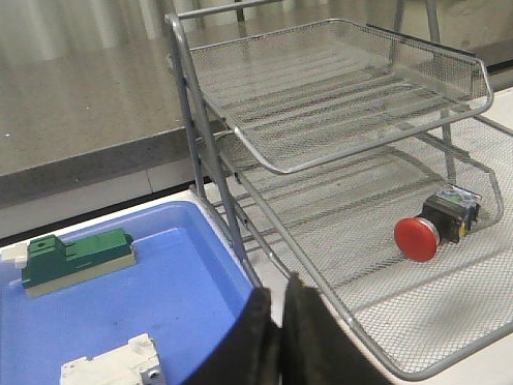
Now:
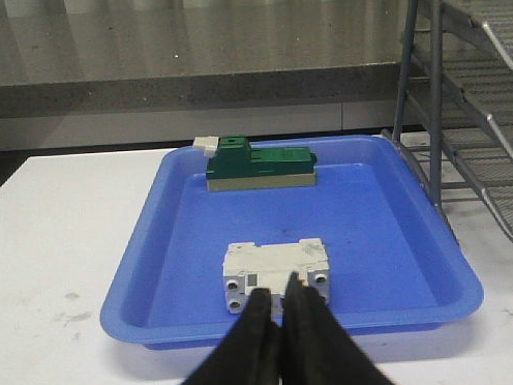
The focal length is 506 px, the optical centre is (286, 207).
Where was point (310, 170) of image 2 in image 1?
[128, 251]
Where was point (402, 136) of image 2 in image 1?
[207, 187]
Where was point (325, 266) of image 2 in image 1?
[155, 362]
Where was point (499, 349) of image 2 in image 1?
hidden
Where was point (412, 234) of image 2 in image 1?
[228, 296]
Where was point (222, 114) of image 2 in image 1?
[26, 208]
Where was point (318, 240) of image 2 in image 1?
[145, 336]
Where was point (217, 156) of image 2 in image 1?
[30, 265]
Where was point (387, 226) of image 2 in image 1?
[207, 291]
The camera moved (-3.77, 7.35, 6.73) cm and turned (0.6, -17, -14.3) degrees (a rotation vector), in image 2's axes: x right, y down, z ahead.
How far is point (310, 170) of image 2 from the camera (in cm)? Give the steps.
Match in image 1: (128, 251)
Lens distortion: small
With the camera's turn undone = (128, 251) rotated by (-0.6, 17, 14.3) degrees = (275, 234)
Shift in y = 234 − 170 = 64 px
Pixels from centre = 234 − 207 = 27 px
Depth = (focal length × move down − pixels from centre × move ahead) / shift = (506 × 7.35 − 27 × 6.73) / 64 = (3719.1 − 181.71) / 64 = 3537.39 / 64 = 55.3 cm
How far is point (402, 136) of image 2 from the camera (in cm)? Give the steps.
Match in image 1: (207, 187)
Lens distortion: small
With the camera's turn undone = (207, 187) rotated by (-0.6, 17, 14.3) degrees = (363, 192)
Shift in y = 192 − 136 = 56 px
Pixels from centre = 192 − 207 = -15 px
Depth = (focal length × move down − pixels from centre × move ahead) / shift = (506 × 7.35 − (-15) × 6.73) / 56 = (3719.1 − (-100.95)) / 56 = 3820.05 / 56 = 68.2 cm
